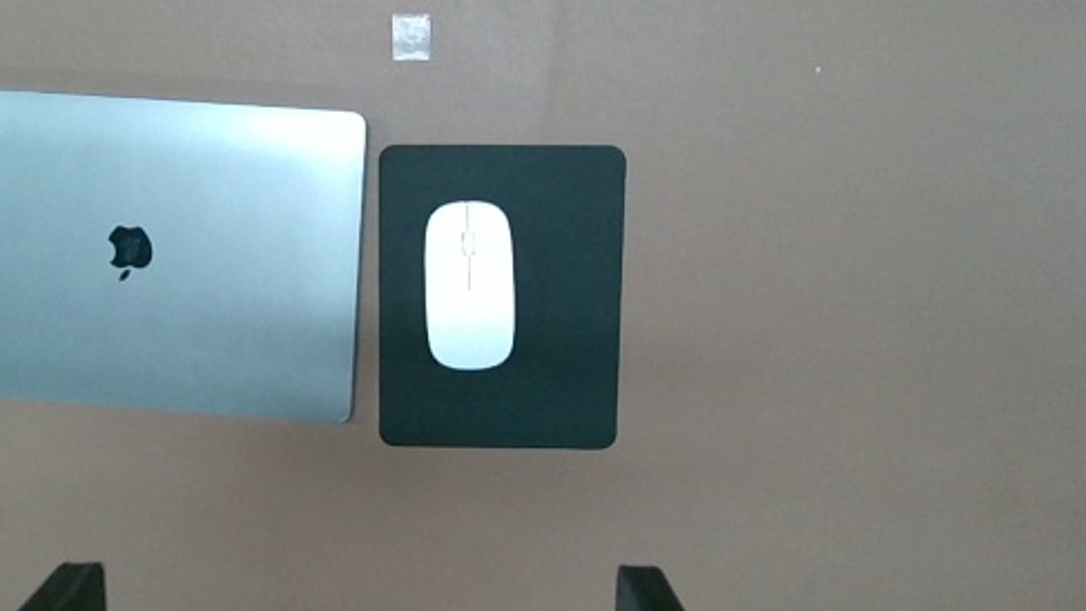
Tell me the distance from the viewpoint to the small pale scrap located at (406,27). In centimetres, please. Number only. 56.4
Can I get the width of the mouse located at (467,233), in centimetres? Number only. 5.8
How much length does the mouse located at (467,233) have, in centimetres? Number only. 11.3
